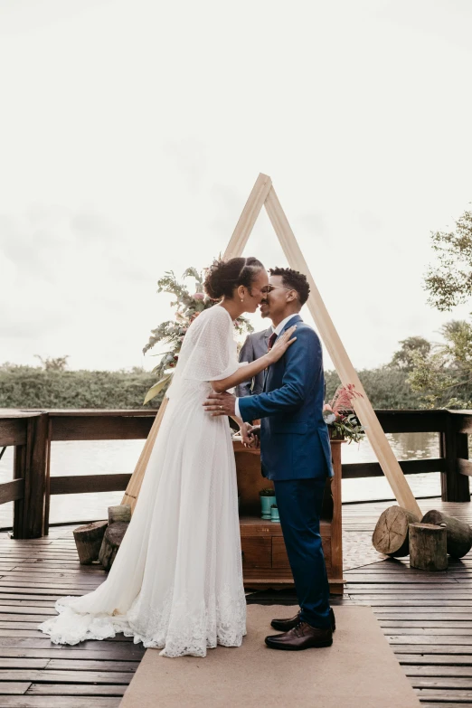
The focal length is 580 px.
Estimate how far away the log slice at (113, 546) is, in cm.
423.0
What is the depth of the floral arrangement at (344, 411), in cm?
387.5
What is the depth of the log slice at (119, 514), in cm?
452.0
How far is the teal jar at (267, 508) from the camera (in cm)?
397.7
